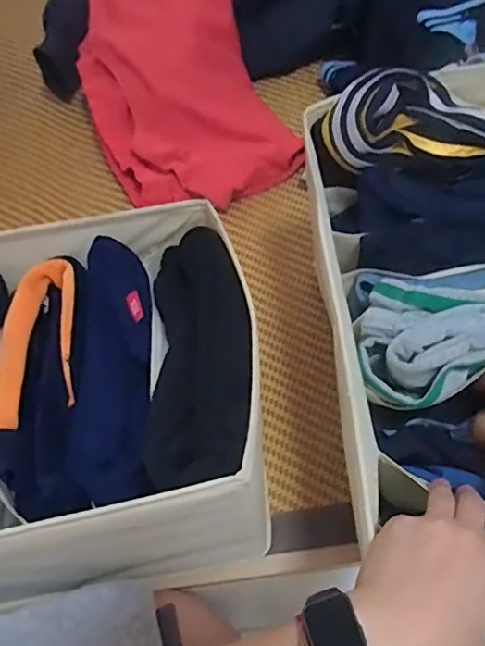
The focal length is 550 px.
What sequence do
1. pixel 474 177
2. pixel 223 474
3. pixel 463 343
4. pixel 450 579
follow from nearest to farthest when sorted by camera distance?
pixel 450 579 → pixel 223 474 → pixel 463 343 → pixel 474 177

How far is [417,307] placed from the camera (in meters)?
0.40

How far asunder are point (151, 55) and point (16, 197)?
0.27 m

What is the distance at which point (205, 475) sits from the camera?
32.5cm

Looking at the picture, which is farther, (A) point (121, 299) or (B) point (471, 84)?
(B) point (471, 84)

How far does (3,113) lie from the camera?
941 millimetres

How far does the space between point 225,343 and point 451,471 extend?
0.19 meters

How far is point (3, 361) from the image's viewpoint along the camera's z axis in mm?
434

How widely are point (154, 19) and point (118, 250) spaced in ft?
1.48

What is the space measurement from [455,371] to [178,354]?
0.652ft

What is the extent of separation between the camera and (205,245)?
1.481 feet

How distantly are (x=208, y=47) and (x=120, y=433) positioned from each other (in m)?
0.58

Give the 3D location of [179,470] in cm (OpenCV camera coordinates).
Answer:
(-3.8, 9.1, 33.2)

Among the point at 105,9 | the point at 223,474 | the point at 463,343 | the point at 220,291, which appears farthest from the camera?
the point at 105,9

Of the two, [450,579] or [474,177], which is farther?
[474,177]

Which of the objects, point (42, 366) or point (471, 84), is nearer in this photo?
point (42, 366)

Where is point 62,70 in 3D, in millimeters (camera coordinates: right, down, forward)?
(-252, -349, 881)

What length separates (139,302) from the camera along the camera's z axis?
42.8 centimetres

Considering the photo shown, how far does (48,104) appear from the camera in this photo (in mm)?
906

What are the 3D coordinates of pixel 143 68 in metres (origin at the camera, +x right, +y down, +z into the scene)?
(-0.120, -0.308, 0.761)

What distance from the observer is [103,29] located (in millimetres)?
783

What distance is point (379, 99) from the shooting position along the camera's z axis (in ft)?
1.51

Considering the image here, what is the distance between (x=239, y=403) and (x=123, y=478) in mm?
87
